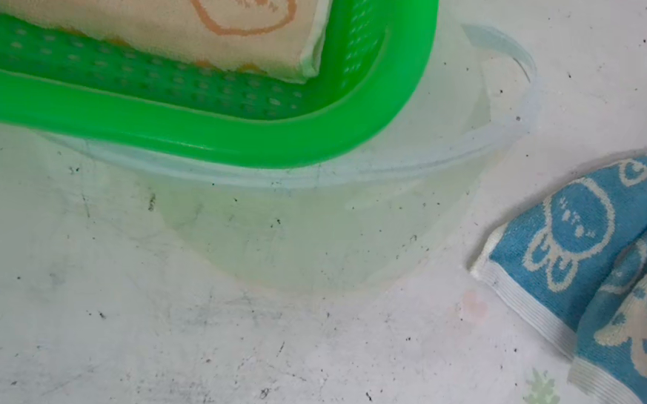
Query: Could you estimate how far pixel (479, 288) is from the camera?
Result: approx. 27.5 cm
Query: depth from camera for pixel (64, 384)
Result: approx. 26.0 cm
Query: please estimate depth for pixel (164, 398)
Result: approx. 26.0 cm
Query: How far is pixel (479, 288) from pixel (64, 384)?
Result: approx. 20.0 cm
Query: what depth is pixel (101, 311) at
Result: approx. 26.6 cm
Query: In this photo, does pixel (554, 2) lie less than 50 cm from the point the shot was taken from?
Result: yes
